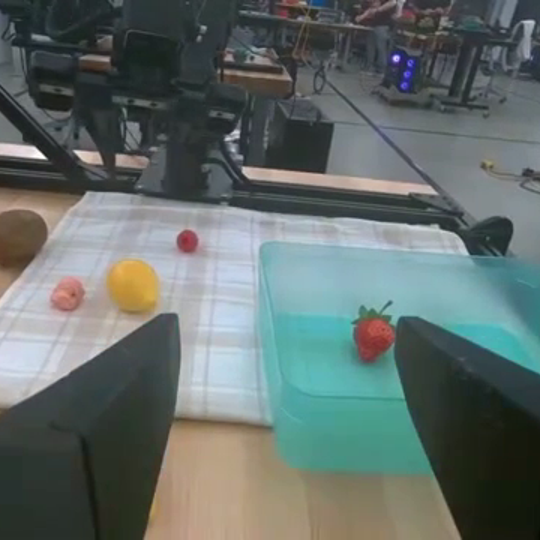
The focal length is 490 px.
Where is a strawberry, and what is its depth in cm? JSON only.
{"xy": [374, 335], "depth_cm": 38.1}
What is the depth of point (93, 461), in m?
0.063
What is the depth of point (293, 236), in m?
0.581
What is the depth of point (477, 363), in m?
0.080
